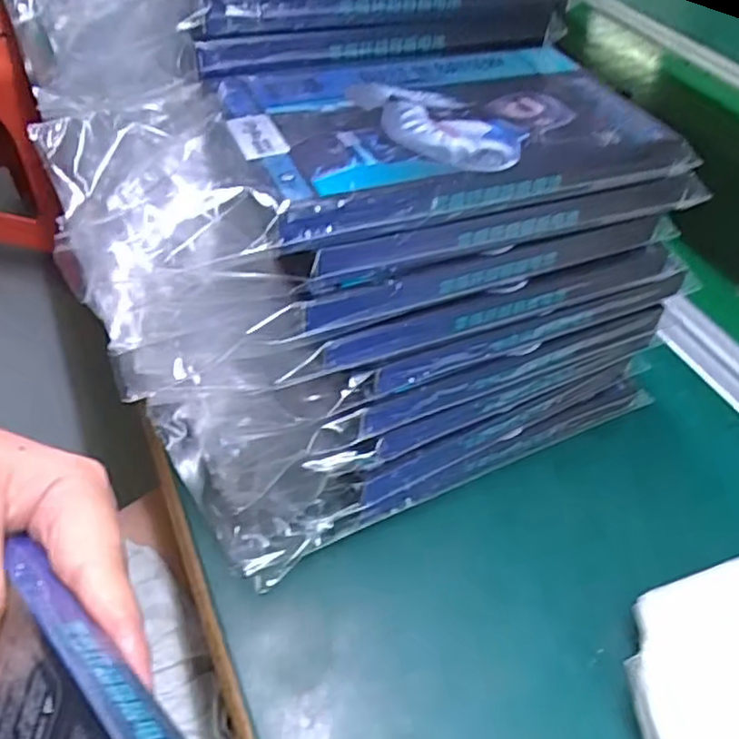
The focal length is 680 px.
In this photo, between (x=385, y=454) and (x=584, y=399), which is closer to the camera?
(x=385, y=454)

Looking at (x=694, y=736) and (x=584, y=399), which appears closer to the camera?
(x=694, y=736)

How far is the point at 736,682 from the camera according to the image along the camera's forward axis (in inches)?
10.23

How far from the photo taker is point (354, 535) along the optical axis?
29.7cm

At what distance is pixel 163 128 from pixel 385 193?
108 mm

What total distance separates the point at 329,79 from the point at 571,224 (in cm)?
11.2

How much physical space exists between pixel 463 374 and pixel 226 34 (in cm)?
16.3

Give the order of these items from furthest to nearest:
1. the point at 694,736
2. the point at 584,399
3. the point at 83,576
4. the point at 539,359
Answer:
the point at 584,399
the point at 539,359
the point at 694,736
the point at 83,576

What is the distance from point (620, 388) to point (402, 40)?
0.201 m

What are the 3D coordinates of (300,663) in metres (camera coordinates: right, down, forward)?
(-0.027, 0.115, 0.264)

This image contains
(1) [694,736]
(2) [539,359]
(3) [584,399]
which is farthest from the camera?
(3) [584,399]

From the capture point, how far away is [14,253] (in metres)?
1.505

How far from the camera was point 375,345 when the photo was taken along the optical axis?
0.833ft

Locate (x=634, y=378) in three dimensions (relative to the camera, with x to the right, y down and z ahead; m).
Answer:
(0.139, 0.005, 0.356)

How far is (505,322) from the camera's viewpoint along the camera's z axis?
0.921 feet

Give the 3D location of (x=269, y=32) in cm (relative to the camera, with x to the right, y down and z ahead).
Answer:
(-3.9, -13.2, 26.4)

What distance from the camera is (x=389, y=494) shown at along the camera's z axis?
29.6 cm

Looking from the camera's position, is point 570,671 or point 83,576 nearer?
point 83,576

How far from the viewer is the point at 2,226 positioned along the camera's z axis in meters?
1.444

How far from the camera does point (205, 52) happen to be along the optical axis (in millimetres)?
264

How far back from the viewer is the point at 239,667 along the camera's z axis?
0.264 meters

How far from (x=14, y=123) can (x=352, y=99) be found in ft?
4.372

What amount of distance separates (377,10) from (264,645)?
0.260m
